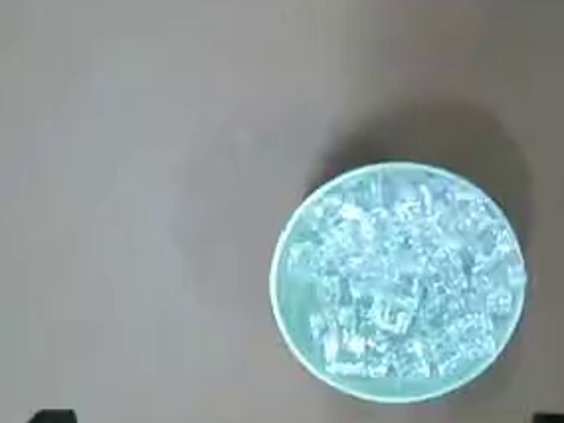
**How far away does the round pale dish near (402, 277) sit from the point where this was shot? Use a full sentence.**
The image puts the round pale dish near (402, 277) at a depth of 41.8 cm.

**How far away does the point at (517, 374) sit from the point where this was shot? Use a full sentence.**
The image puts the point at (517, 374) at a depth of 46.7 cm.

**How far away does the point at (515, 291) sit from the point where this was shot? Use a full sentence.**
The image puts the point at (515, 291) at a depth of 40.8 cm.

